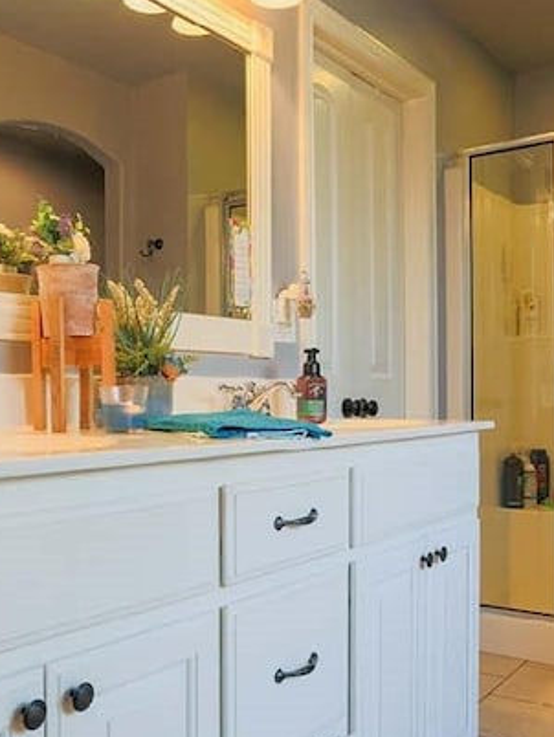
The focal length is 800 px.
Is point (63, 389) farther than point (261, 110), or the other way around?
point (261, 110)

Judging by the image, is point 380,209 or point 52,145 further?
point 380,209

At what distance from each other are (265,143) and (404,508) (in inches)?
41.0

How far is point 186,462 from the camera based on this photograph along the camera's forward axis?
109 cm

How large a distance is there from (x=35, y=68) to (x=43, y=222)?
0.31m

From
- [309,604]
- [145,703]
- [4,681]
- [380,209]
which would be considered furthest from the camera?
[380,209]

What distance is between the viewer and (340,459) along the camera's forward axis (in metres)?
1.44

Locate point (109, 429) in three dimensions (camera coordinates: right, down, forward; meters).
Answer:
(-0.31, 0.11, 1.46)

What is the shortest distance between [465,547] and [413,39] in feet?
6.27

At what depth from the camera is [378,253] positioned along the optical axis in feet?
9.67

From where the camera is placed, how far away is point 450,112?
325 cm

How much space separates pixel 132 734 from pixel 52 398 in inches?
25.0

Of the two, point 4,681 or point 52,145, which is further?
point 52,145

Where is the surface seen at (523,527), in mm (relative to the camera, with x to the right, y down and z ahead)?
(991, 644, 3272)

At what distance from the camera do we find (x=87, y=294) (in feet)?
4.83

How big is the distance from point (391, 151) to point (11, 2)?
178 centimetres

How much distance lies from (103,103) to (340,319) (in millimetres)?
1222

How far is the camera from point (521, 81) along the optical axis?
3892 millimetres

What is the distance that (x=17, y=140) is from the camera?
1.49 meters

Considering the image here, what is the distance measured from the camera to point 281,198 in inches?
87.2

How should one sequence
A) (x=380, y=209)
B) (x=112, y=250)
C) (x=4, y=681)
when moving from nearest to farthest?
1. (x=4, y=681)
2. (x=112, y=250)
3. (x=380, y=209)

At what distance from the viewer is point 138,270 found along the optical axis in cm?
173

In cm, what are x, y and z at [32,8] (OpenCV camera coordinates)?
(-48, -70, 154)
